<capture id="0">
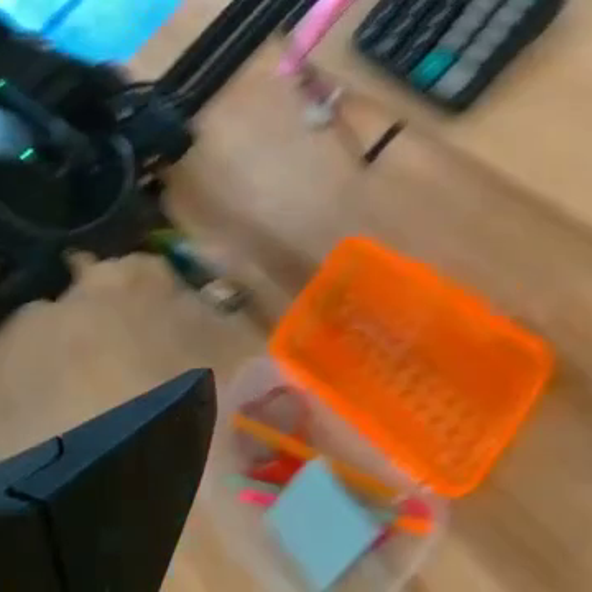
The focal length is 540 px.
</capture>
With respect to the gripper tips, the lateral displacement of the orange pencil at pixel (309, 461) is 5.9 centimeters to the left.
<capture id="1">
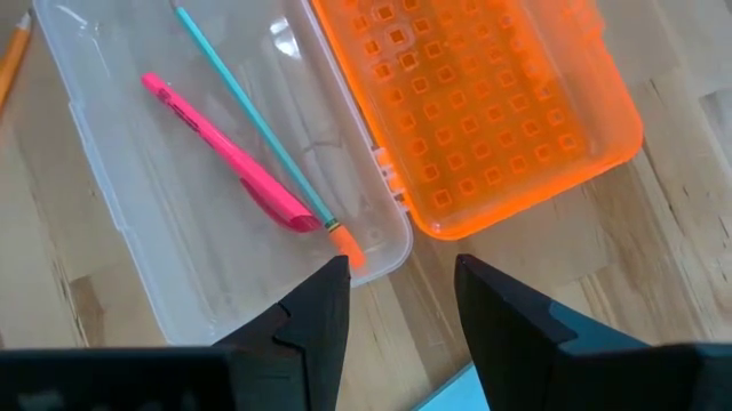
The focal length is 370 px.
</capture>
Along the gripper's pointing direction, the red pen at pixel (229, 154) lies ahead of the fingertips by 11.7 centimeters.
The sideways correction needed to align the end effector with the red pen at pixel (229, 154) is 9.5 centimeters to the left.
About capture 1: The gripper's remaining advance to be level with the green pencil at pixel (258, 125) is 12.8 centimeters.
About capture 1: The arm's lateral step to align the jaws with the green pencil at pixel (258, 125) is 8.0 centimeters to the left.
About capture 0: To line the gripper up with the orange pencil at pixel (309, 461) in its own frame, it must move 22.3 centimeters down.
